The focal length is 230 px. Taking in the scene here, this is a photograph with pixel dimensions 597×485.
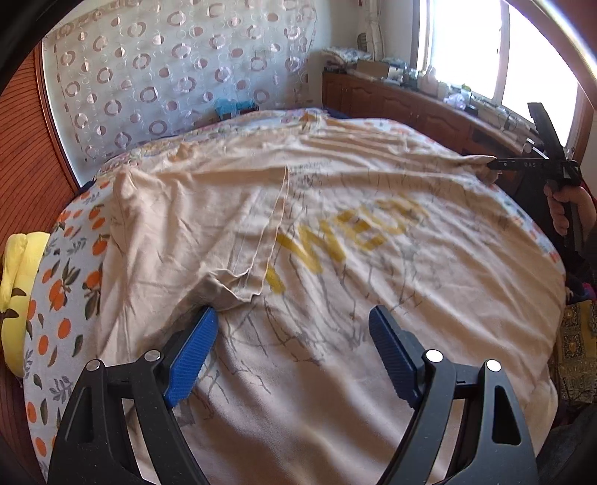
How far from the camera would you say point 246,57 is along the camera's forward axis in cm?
136.6

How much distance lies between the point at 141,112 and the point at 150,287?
196.4 cm

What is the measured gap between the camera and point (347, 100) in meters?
1.61

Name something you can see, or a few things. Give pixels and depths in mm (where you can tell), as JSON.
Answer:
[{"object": "T-shirt", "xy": [335, 261], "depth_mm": 159}, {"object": "yellow pillow", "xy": [16, 283]}, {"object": "orange-print sheet", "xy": [63, 294]}]

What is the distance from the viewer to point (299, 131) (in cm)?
31.9

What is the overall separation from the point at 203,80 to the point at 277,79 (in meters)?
0.63

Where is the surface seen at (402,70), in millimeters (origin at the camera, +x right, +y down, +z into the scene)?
(859, -1410, 1236)

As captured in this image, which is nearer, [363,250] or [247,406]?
[247,406]

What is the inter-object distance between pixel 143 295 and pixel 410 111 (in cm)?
165.1

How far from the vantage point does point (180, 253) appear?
158 mm

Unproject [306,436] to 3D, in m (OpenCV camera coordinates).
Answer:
(0.007, 0.090, 0.085)

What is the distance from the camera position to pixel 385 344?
0.09 meters

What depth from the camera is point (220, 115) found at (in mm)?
1568

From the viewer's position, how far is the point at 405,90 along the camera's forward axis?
1.13 metres

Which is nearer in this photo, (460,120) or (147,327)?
(147,327)

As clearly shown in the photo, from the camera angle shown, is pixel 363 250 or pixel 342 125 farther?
pixel 342 125

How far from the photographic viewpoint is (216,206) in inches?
7.81

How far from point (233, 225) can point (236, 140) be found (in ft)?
0.62
